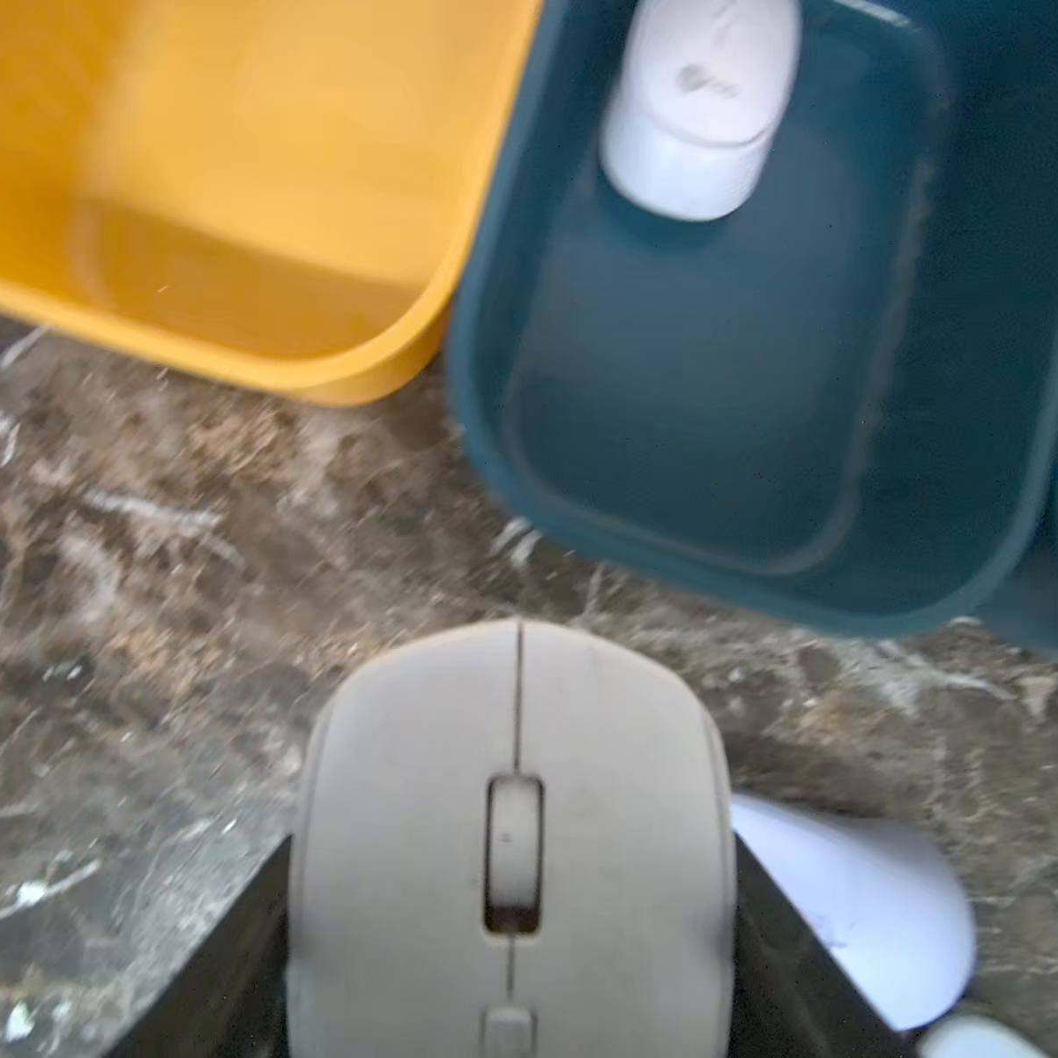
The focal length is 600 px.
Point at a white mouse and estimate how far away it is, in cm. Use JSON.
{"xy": [697, 101], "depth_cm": 19.9}
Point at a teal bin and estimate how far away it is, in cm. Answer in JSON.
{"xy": [718, 439], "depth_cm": 22.1}
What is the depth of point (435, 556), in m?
0.217
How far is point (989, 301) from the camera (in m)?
0.200
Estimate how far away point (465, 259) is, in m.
0.156
